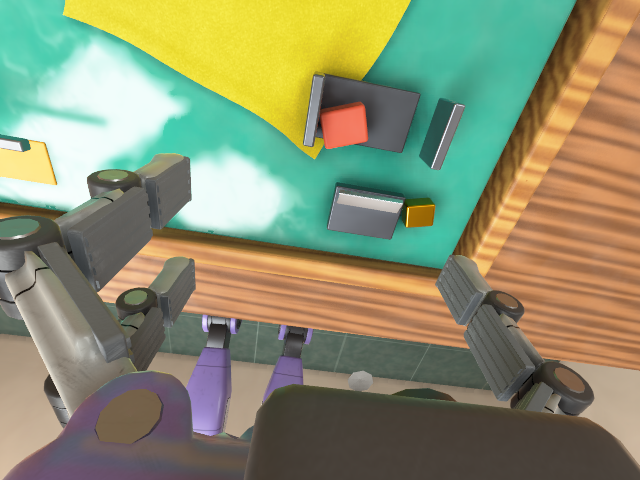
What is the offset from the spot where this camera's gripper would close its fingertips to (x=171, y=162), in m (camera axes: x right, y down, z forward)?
(-0.060, -0.036, -0.035)

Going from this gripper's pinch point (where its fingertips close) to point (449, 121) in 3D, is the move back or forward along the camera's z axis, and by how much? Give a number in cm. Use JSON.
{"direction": "forward", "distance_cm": 9.6}

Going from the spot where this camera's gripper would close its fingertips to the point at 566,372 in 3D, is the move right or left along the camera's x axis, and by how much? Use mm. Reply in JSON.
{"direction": "right", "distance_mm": 79}

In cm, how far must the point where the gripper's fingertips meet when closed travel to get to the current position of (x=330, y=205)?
20.3

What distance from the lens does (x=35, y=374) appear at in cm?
141.2

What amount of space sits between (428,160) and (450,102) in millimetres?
50

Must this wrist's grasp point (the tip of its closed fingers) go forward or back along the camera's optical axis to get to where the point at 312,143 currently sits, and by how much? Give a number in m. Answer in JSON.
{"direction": "forward", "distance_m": 0.106}

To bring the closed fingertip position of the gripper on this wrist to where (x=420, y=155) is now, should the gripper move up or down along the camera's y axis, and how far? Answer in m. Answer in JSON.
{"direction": "up", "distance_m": 0.089}

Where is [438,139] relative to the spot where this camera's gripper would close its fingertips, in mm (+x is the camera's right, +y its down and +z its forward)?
(103, -93, 109)

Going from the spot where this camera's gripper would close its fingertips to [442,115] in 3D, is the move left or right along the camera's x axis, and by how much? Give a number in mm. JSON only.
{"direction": "right", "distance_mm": 106}

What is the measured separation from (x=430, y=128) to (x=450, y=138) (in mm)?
34

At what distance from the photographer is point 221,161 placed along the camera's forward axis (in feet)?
1.06

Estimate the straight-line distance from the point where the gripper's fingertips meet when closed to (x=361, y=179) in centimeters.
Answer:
20.0

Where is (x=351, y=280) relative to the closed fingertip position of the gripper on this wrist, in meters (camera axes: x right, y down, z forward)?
(0.039, 0.046, 0.224)

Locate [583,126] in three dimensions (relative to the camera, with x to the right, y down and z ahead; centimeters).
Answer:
(29.0, -12.5, 33.2)

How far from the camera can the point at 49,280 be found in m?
0.06

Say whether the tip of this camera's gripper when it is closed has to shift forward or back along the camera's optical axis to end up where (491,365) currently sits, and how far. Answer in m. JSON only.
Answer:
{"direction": "back", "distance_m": 0.041}

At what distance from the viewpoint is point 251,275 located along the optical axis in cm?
44.1

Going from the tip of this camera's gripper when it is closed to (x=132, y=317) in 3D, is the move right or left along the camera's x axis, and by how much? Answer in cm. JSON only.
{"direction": "left", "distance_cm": 7.6}

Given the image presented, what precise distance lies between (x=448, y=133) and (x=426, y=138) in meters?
0.04
